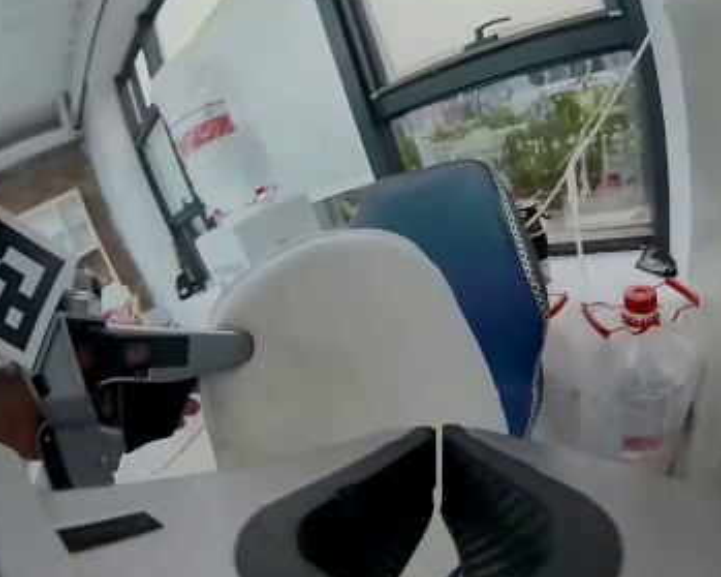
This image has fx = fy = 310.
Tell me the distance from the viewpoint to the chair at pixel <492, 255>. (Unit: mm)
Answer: 417 mm
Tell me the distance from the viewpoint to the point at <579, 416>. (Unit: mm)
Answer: 574 mm
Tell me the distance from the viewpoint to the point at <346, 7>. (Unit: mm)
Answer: 945 mm
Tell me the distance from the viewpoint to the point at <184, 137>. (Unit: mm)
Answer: 847 mm
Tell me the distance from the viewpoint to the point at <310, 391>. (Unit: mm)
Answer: 248 mm
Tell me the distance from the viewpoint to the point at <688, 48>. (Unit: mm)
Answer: 254 mm
